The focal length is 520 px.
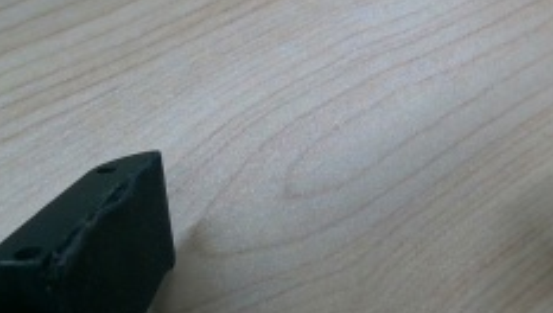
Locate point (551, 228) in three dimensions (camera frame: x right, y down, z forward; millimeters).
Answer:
(56, 15, 98)

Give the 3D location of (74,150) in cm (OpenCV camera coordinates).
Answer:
(-4.3, -0.1, 11.8)

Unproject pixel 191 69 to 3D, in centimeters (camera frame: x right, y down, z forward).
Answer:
(-1.9, -2.0, 12.6)

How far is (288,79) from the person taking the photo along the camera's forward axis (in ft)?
0.40

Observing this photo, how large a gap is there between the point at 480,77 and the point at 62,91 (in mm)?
97

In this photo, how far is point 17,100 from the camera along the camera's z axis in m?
0.13

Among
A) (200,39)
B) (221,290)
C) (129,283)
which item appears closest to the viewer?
(129,283)

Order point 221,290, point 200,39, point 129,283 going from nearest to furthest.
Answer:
point 129,283 → point 221,290 → point 200,39

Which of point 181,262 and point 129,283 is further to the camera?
point 181,262

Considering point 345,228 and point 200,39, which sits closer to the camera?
point 345,228

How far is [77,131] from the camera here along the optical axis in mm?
120

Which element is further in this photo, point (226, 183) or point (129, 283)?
point (226, 183)

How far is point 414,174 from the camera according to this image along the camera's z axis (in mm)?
107

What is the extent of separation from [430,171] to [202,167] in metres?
0.05

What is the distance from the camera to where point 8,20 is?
0.453 ft

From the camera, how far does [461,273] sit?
0.315 ft

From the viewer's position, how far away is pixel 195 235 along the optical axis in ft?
0.35

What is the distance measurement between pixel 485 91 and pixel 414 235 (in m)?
0.04

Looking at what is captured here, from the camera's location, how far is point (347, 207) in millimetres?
105

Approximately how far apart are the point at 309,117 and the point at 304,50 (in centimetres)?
1.9

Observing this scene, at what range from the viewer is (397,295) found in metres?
0.10

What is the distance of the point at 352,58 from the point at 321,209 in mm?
40
